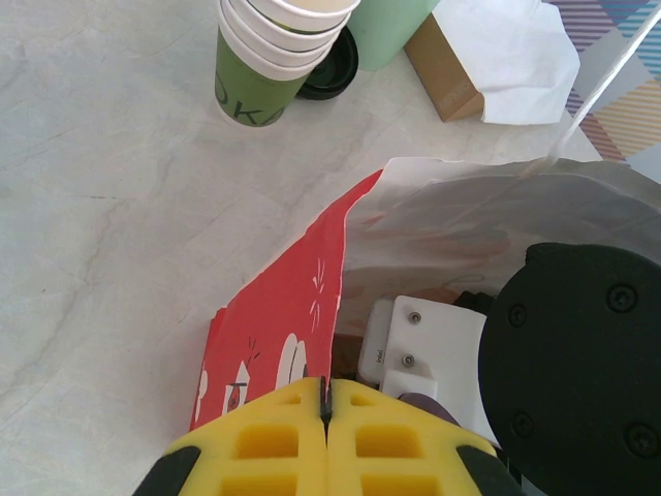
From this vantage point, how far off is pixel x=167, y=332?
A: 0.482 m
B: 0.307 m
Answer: B
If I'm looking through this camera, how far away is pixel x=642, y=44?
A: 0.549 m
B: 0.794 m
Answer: A
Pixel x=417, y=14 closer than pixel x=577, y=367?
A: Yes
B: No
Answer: B
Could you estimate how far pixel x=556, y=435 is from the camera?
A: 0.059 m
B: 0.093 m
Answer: B
